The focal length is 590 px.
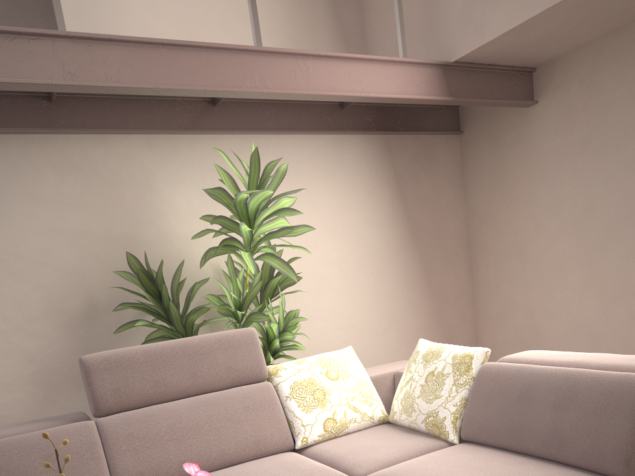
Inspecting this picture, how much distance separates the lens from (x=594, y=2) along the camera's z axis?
3.13m

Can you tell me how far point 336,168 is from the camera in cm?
413

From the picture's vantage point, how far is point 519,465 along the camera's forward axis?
191cm

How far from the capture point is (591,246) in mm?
3674

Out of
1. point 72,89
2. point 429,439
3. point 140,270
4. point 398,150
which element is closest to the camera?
point 429,439

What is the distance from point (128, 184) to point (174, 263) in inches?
18.9

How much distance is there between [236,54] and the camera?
10.2 feet

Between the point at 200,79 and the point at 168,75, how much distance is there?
0.14 metres

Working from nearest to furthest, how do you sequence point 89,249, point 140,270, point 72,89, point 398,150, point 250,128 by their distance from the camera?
1. point 72,89
2. point 140,270
3. point 89,249
4. point 250,128
5. point 398,150

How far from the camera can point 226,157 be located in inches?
124

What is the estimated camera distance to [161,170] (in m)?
3.58

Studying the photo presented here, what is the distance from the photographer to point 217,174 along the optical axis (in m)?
3.73

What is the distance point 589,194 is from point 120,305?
279 centimetres

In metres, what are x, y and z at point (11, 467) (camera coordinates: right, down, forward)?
(-1.13, 0.83, 2.07)

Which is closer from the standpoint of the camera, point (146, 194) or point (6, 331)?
point (6, 331)

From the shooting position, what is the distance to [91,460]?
2.18 metres

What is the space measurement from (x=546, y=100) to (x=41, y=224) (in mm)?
3058

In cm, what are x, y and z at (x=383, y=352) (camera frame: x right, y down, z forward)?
(47, 80, 415)

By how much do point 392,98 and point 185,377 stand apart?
6.29 ft

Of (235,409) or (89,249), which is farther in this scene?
(89,249)

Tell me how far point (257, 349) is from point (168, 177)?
1.33 metres

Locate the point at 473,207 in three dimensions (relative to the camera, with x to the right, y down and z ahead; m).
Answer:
(1.17, -0.22, 4.56)

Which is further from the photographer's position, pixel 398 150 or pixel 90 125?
pixel 398 150
